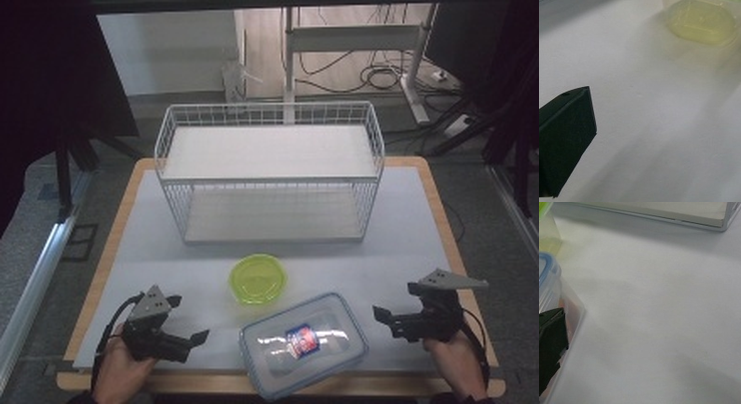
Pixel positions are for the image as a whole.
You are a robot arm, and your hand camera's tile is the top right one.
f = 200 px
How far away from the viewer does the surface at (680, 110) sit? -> 14.5 centimeters
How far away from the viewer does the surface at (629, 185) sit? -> 12.1 centimeters
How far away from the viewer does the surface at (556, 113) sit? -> 7.4 centimeters
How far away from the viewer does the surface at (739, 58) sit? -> 17.0 centimeters
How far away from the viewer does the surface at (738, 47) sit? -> 17.7 centimeters
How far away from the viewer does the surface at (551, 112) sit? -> 7.5 centimeters
